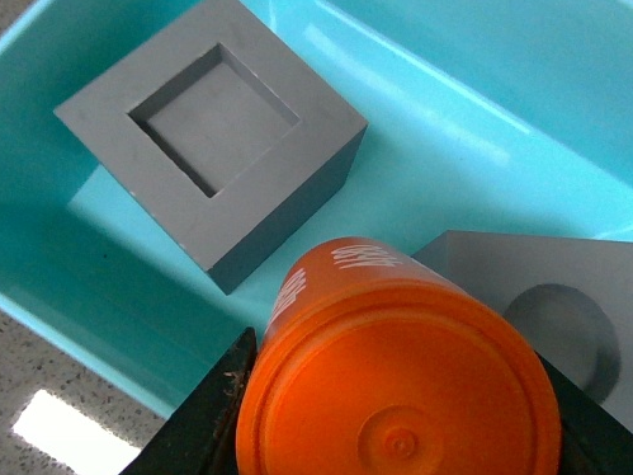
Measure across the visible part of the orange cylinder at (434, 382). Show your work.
Physical size ≈ 4.1 cm
Edge pixels: (249, 382), (548, 382)
Apparent size = 548 - 249 = 299 px
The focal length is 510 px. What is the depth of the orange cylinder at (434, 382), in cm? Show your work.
Distance = focal length · physical size / apparent size = 510 · 4.1 / 299 = 7.0 cm
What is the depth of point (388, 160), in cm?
29.3
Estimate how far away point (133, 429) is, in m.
0.248
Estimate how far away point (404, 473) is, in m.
0.068
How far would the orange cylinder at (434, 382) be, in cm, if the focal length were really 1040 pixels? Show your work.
Distance = focal length · physical size / apparent size = 1040 · 4.1 / 299 = 14.3 cm
